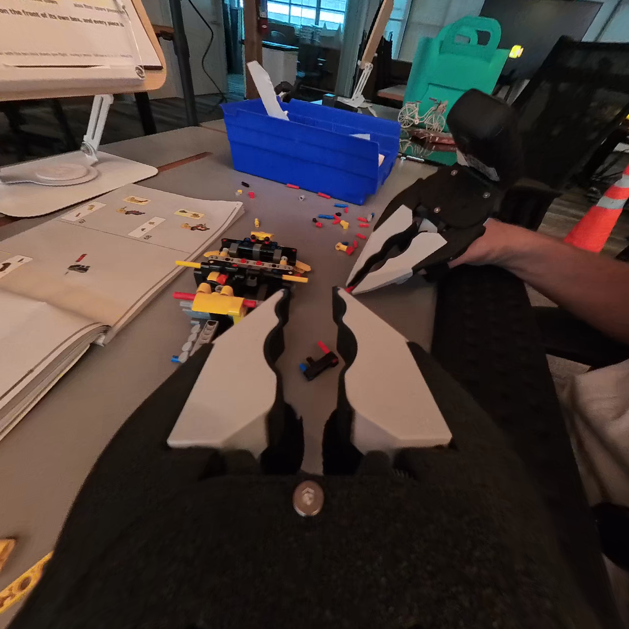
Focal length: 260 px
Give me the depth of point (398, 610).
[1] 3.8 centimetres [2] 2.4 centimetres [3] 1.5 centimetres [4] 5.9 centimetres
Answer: 1
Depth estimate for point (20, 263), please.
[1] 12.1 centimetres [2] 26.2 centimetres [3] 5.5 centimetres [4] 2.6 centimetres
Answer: 2
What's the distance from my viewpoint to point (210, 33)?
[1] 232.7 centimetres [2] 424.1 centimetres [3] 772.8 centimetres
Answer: 2
